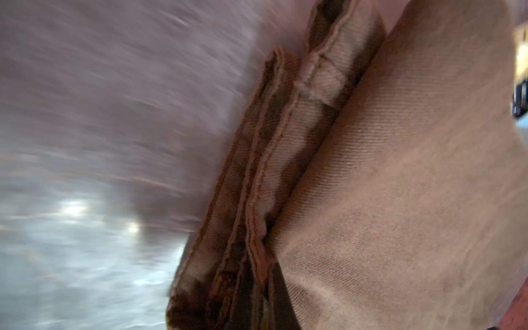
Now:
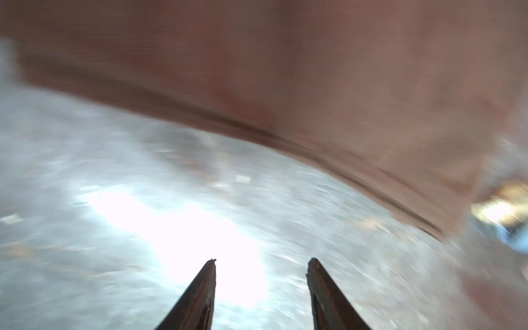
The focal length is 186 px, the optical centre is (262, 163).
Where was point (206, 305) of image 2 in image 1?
on the gripper
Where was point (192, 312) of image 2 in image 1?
on the gripper
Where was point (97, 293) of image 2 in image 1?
out of view
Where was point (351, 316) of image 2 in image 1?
on the gripper
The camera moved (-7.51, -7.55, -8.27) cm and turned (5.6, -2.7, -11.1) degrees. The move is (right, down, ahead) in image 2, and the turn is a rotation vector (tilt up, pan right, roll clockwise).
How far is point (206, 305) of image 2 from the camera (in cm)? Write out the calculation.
Match in image 1: it moves with the camera, so can't triangulate
Depth by eye ≈ 8.0 cm
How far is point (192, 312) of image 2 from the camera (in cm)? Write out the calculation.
Match in image 1: it moves with the camera, so can't triangulate
Depth by eye ≈ 6.5 cm
